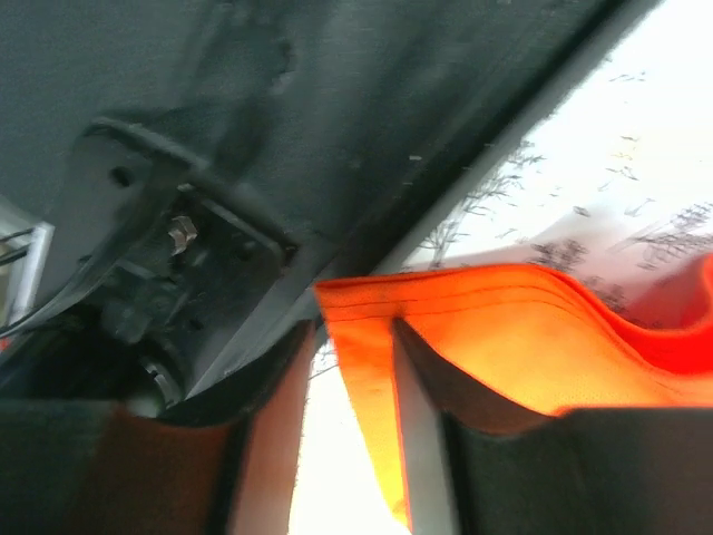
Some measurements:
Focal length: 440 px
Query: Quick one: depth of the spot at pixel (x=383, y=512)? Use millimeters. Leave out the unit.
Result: 232
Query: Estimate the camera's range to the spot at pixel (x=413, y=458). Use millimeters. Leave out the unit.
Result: 103
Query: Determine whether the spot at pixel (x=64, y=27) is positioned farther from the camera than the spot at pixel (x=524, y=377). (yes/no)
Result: no
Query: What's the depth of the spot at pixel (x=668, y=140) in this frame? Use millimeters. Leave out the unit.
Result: 102
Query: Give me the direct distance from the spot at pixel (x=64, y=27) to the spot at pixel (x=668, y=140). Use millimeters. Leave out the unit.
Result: 150
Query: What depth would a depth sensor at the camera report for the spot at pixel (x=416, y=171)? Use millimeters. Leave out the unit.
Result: 120
